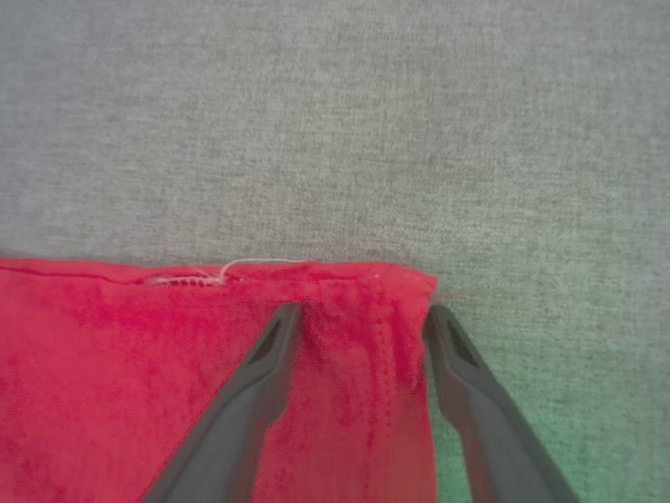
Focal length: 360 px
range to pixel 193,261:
4.4 inches
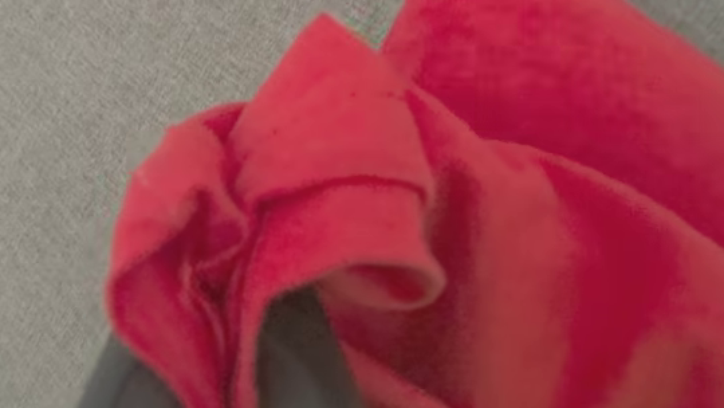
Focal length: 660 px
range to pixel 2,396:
8.9 inches
